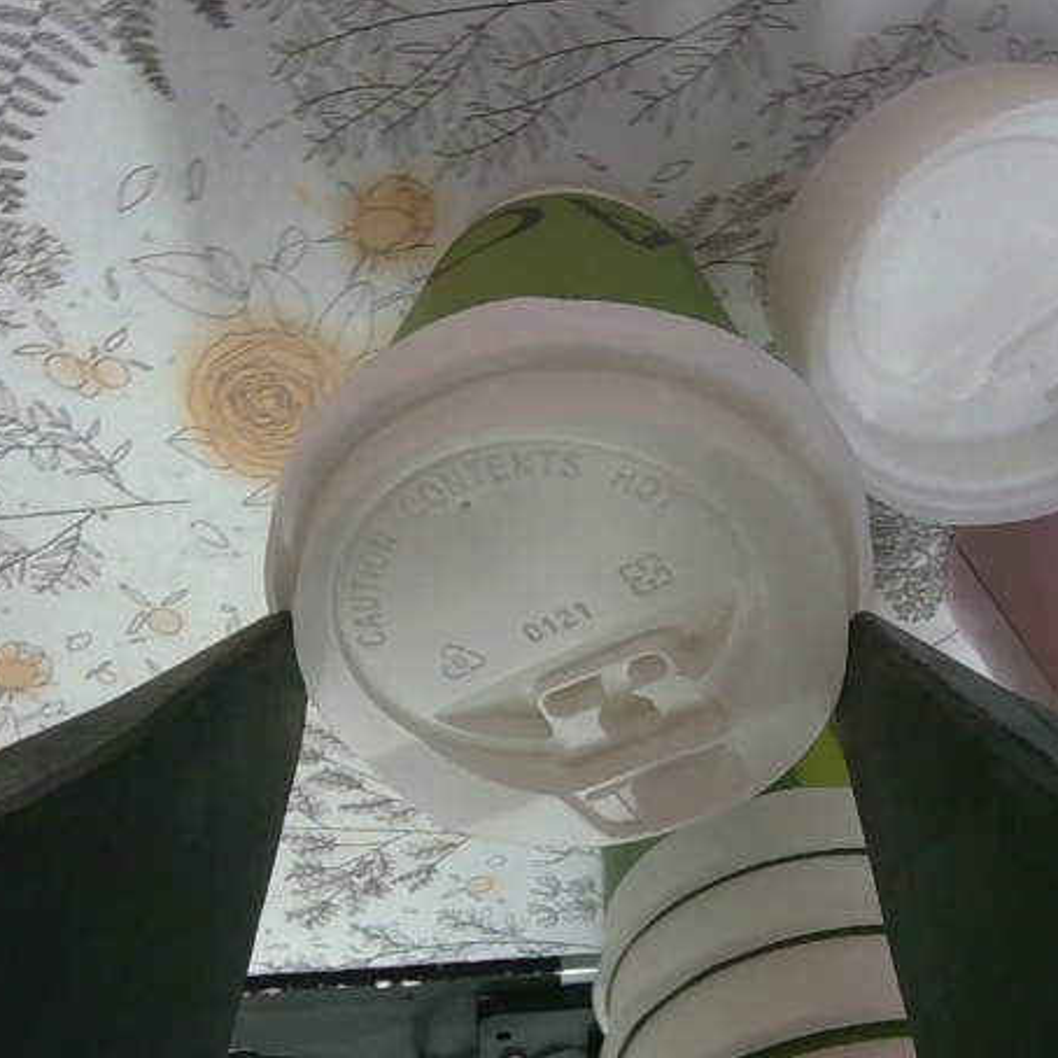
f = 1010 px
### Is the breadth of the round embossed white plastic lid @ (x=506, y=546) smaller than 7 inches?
yes

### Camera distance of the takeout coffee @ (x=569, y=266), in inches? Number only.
6.4

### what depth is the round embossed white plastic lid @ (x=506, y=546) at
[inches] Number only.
5.1

